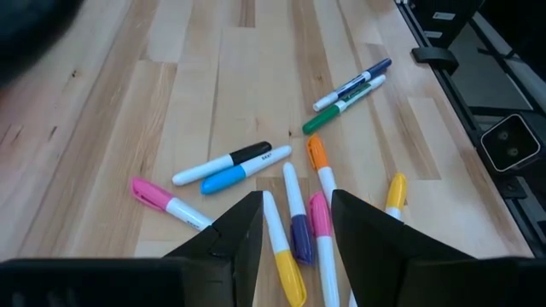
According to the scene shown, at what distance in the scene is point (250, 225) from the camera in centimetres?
7.6

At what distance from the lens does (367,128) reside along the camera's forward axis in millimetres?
288

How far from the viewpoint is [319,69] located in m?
0.333

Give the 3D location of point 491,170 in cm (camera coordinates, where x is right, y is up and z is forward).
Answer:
(21.4, -1.5, 26.9)

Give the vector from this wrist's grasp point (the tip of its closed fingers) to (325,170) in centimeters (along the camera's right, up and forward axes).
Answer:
(3.4, 0.6, 13.0)

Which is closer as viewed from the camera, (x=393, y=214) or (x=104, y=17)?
(x=393, y=214)

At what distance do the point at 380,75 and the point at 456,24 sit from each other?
0.414 metres

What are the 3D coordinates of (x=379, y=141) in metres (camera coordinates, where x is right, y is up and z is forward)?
(0.106, 0.015, 0.280)

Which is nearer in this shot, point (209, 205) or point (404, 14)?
point (209, 205)

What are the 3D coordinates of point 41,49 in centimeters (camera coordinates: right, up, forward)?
(-25.7, 11.8, 30.0)

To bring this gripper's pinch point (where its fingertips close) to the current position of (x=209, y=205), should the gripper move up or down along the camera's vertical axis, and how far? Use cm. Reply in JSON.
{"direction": "down", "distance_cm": 2.1}

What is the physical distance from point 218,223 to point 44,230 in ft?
0.644

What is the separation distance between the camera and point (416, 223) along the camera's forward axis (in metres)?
0.234

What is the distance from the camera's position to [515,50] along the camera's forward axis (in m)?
1.896

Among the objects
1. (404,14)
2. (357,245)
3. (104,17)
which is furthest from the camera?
(404,14)

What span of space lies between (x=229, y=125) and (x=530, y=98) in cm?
220.5

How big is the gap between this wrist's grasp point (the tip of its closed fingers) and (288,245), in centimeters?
11.2

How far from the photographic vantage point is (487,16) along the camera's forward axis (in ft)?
6.904

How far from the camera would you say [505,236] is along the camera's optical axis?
236 mm

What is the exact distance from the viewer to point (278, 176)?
24.4 cm

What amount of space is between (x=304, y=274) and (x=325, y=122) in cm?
14.7

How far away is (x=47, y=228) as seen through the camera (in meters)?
0.198

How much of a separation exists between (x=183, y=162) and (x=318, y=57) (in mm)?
214

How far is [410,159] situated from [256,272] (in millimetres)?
232

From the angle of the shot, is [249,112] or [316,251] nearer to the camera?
[316,251]

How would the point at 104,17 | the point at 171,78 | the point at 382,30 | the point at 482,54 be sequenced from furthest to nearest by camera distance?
the point at 482,54, the point at 382,30, the point at 104,17, the point at 171,78

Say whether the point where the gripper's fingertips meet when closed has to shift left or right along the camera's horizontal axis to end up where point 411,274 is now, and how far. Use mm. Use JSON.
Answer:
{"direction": "right", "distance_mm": 18}
